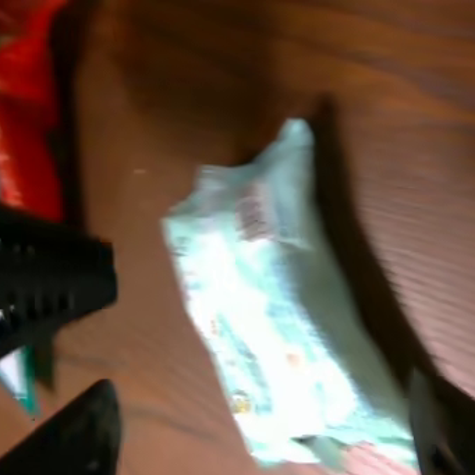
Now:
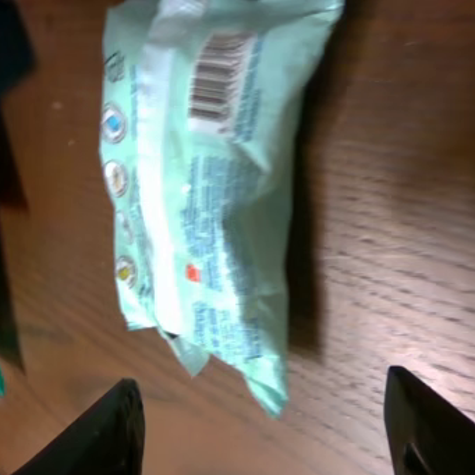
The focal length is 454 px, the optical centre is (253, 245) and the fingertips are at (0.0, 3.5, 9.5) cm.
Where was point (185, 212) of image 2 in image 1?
[270, 312]
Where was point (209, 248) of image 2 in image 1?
[299, 329]
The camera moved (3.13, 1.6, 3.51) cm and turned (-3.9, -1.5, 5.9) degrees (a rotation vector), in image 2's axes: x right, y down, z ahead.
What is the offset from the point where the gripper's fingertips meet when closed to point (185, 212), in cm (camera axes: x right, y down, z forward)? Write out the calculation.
Same point in image 1: (270, 312)
Lens distortion: small
With the camera's turn undone = (270, 312) rotated by (3.9, 1.5, -5.9) degrees = (287, 278)
Shift in x = 287 − 185 = 102 px
Pixels from centre = 287 − 253 = 34 px
Depth = (focal length × move right − pixels from centre × move ahead) / shift = (454 × 3.13 − 34 × 3.51) / 102 = (1421.02 − 119.34) / 102 = 1301.68 / 102 = 12.8 cm
Right of the camera = (x − centre x) × depth / focal length = (185 − 253) × 12.8 / 454 = -1.9 cm
Down from the camera = (y − centre y) × depth / focal length = (212 − 245) × 12.8 / 454 = -0.9 cm
From the fingertips = (right, down, depth) − fingertips = (-1.9, -0.9, 12.8) − (0.0, 3.5, 9.5) = (-1.9, -4.4, 3.3) cm
Is that point where the fingertips would close? no
